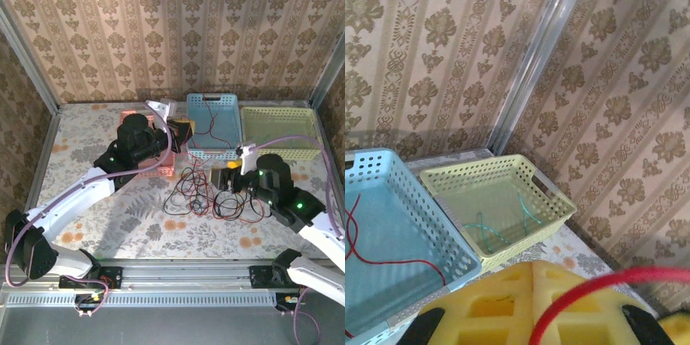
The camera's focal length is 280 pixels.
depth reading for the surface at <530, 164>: 70.2 cm
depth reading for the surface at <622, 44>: 60.5 cm
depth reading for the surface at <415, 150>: 68.5 cm
